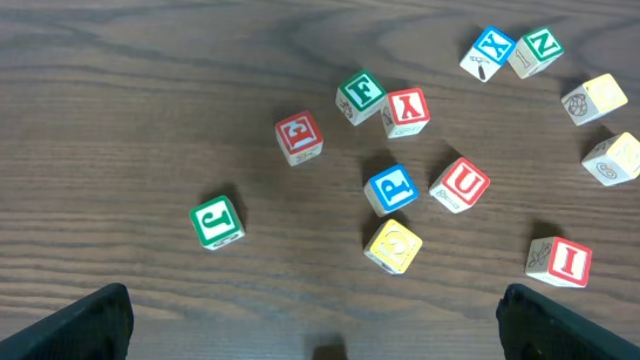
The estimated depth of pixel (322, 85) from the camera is 34.9 cm.
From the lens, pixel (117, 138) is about 32.5 cm away.
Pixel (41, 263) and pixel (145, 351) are 11.0 cm apart.
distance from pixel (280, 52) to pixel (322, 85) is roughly 5.2 cm
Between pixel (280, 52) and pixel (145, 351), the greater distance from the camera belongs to pixel (280, 52).
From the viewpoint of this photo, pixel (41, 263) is 29.6 cm away.
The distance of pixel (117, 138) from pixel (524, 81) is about 37.6 cm.
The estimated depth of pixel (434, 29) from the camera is 37.0 cm.
